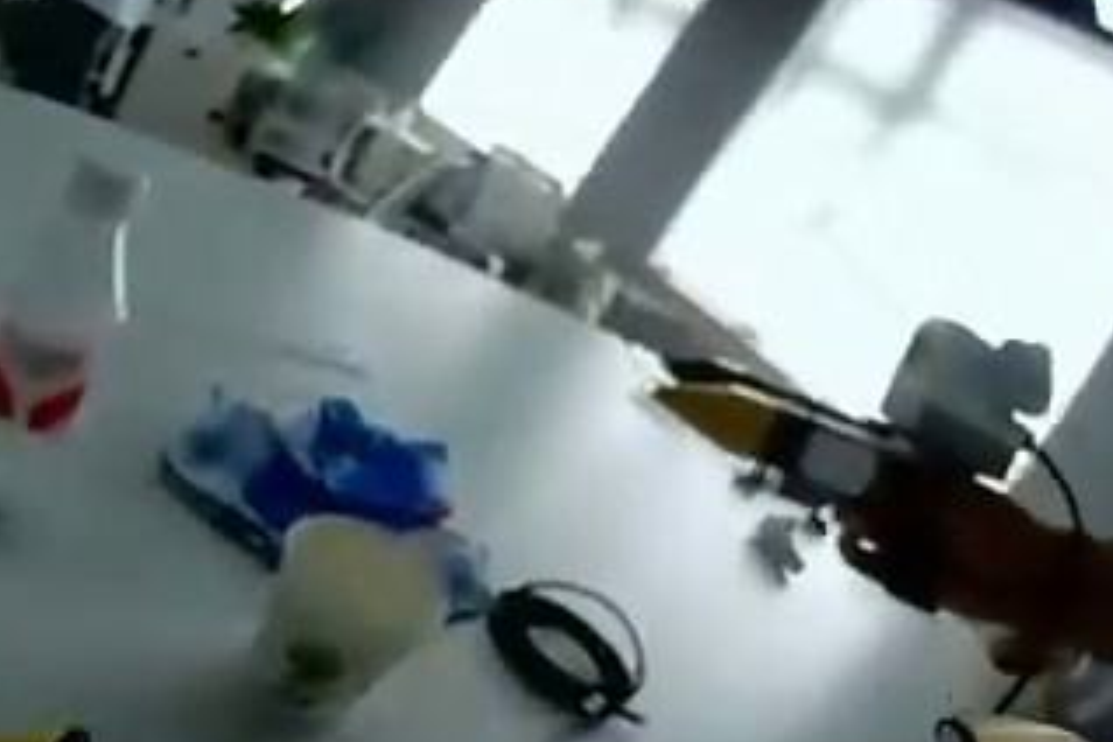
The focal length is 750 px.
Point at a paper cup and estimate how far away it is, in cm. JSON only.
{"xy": [355, 603], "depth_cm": 29.0}
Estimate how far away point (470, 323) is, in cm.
110.3
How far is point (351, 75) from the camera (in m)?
3.185
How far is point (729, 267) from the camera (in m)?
2.830
